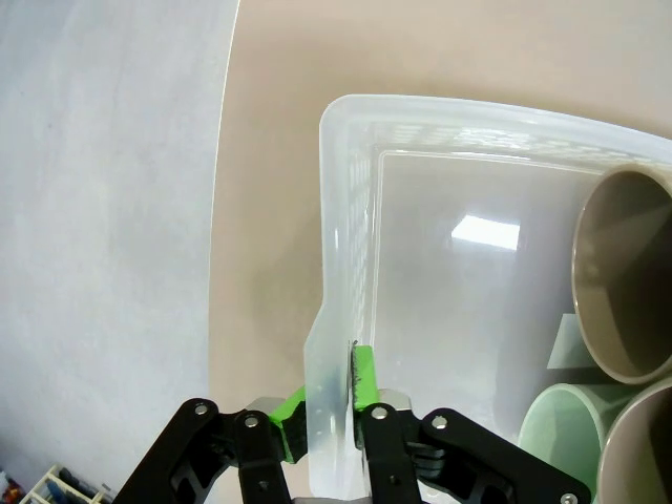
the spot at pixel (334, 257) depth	5 in
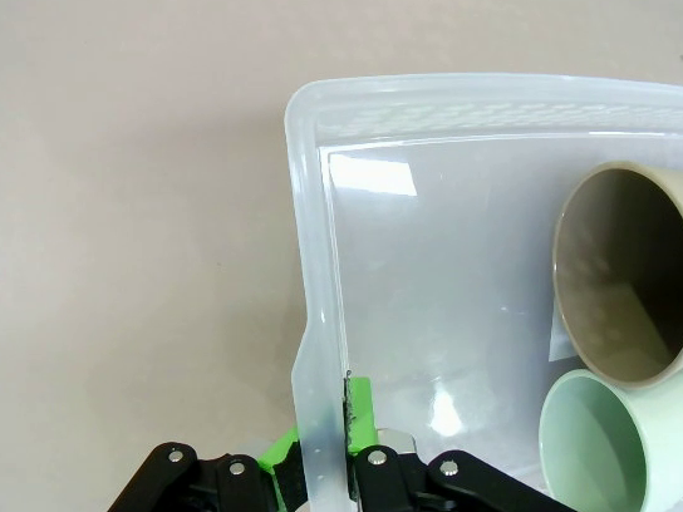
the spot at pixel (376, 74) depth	8 in
